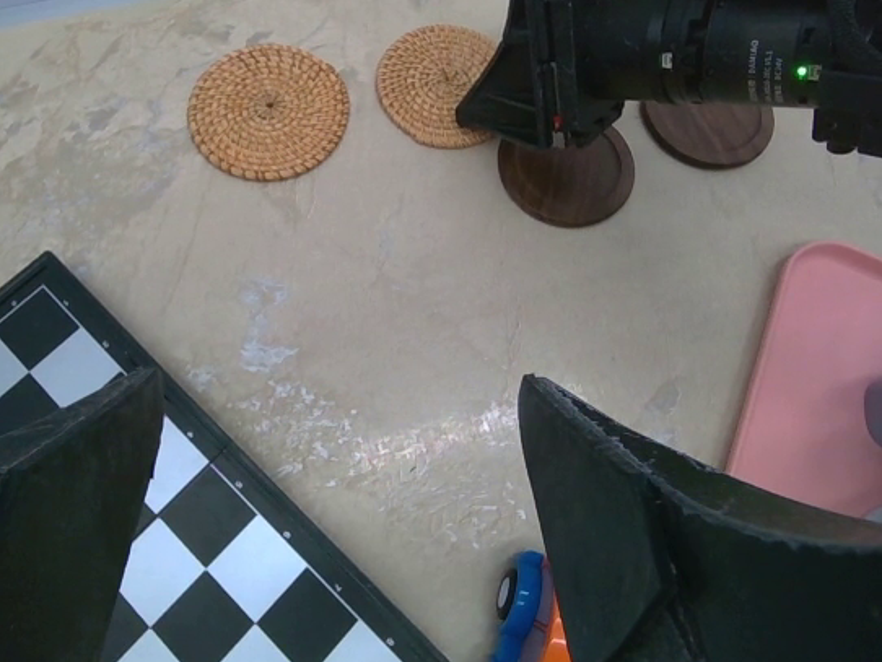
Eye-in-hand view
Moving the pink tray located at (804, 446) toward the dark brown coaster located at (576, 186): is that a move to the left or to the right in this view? left
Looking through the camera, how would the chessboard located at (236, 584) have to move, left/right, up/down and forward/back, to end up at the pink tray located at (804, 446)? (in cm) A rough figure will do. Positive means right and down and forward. (31, -5, 5)
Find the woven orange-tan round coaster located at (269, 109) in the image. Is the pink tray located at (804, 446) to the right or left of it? right
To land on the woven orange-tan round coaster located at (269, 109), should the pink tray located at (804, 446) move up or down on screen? up
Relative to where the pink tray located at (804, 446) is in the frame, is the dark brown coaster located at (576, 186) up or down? up
